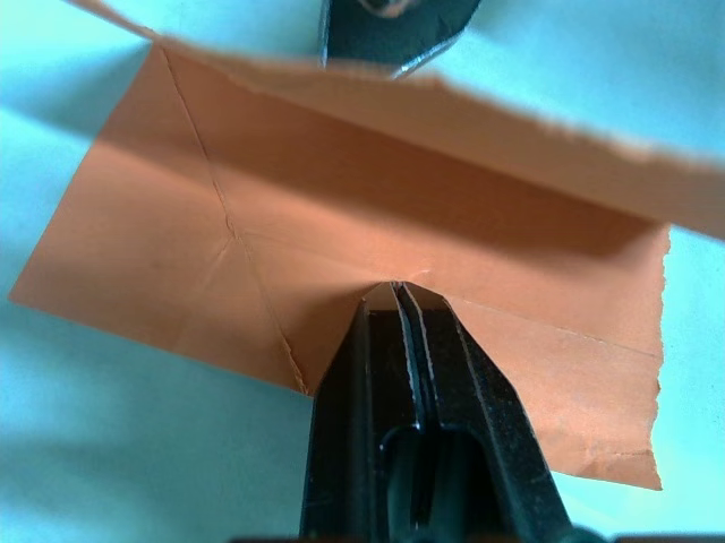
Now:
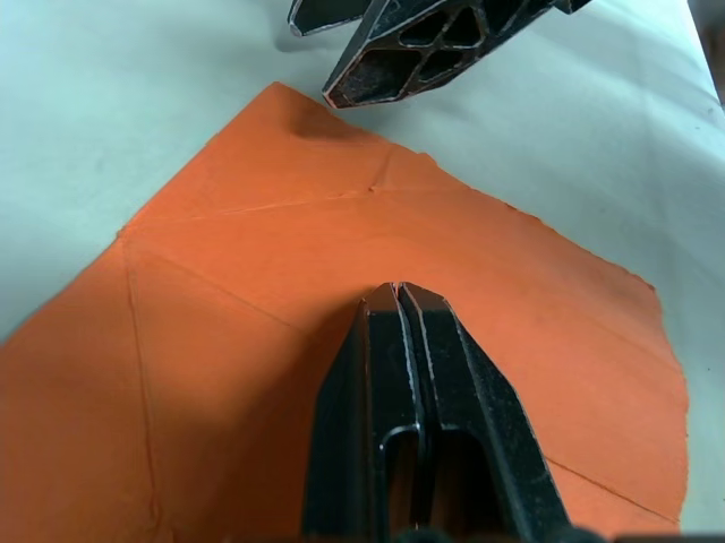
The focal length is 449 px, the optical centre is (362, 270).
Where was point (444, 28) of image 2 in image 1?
out of view
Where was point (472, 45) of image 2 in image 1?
out of view
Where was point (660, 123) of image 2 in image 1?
out of view
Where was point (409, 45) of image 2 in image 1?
out of view
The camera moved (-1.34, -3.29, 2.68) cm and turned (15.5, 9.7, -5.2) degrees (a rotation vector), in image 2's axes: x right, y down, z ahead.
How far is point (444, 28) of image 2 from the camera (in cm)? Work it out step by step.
Match in image 1: out of view, so can't triangulate
Depth ~ 9.7 cm
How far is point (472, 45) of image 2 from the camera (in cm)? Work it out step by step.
Match in image 1: out of view, so can't triangulate
Depth ~ 10.3 cm
